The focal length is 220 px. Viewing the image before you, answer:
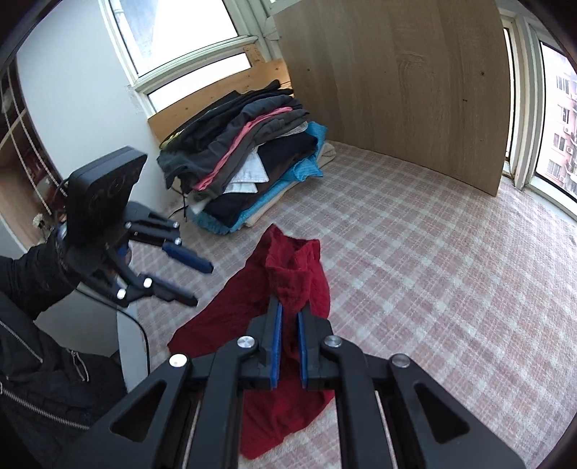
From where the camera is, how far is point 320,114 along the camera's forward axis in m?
0.438

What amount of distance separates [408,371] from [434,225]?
0.820 ft

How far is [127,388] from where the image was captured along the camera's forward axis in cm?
21.0

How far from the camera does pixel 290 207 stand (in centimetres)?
36.6

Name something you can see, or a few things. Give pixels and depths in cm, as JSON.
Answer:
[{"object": "dark red garment", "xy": [288, 288], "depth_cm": 11.9}, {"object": "checked bedcover", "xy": [414, 260], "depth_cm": 22.9}]

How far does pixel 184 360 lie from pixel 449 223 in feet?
1.039

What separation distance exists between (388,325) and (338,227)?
0.507ft

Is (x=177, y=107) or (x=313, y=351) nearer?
(x=313, y=351)

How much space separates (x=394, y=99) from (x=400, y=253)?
25.5 centimetres

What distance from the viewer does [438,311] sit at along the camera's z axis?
7.08 inches

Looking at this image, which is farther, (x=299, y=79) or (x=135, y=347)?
(x=299, y=79)

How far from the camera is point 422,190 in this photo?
0.975 feet

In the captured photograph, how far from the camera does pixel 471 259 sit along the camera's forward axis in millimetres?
198

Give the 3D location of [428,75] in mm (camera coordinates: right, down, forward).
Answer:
(201, -238, 204)

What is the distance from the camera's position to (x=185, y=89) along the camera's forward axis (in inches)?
16.77

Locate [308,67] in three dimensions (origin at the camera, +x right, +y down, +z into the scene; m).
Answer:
(0.041, -0.360, 0.355)

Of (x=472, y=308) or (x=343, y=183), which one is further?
(x=343, y=183)

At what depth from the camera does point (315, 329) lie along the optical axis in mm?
94
